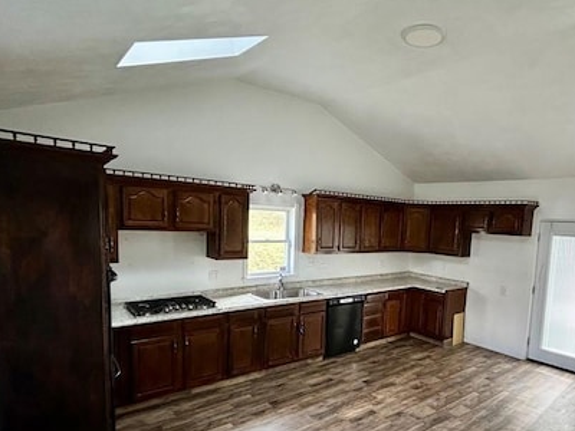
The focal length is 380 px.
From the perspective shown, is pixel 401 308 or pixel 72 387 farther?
pixel 401 308

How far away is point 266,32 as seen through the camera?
2.63m

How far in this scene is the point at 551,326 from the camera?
4.38m

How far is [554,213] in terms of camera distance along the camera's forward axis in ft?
14.7

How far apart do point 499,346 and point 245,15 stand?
16.9 feet

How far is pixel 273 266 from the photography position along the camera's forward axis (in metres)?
5.11

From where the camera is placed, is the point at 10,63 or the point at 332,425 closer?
the point at 10,63

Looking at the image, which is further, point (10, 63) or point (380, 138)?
point (380, 138)

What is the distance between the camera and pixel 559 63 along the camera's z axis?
288cm

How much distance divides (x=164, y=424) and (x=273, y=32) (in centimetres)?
326

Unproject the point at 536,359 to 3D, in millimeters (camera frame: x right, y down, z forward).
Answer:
(3385, 1949, 4470)

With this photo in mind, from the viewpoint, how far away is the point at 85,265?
2.52 meters

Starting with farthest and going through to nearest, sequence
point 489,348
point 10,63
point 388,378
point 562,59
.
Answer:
1. point 489,348
2. point 388,378
3. point 562,59
4. point 10,63

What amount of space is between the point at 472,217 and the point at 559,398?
2.64m

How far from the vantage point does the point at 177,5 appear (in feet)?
6.38

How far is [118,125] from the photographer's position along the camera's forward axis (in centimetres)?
412

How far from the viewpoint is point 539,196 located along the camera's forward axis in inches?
183

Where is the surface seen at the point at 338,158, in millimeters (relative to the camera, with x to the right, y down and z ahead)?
(779, -785, 5576)

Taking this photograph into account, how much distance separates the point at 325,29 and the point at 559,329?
14.7 feet

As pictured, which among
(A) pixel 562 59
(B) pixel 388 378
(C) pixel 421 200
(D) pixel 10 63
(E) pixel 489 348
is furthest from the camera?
(C) pixel 421 200

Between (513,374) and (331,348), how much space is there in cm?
235

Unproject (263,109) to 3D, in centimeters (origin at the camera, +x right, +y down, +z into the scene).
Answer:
(-22, -124, 497)

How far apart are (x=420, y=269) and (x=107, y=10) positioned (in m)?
5.74
